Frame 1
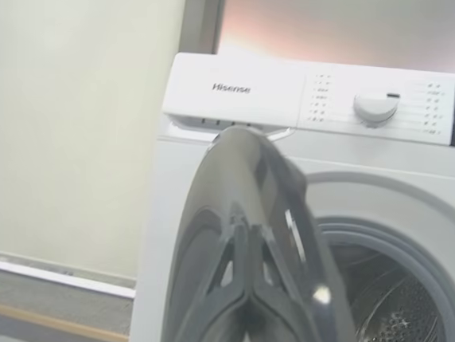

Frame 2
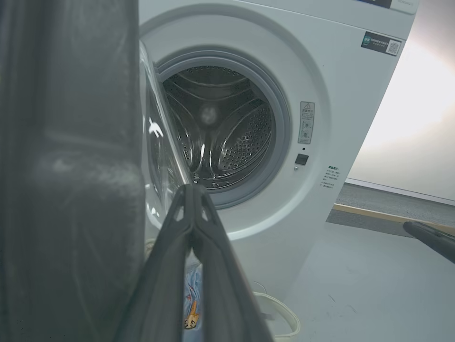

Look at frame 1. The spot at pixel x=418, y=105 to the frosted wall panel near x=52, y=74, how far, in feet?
4.5
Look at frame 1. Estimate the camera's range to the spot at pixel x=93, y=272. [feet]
4.7
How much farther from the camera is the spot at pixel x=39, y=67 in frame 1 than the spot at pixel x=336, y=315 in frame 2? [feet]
2.6
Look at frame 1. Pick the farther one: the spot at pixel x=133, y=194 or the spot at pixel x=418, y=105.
spot at pixel x=133, y=194
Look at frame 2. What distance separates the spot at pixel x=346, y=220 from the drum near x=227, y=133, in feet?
2.8
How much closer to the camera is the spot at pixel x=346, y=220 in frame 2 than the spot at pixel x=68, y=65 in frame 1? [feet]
0.9
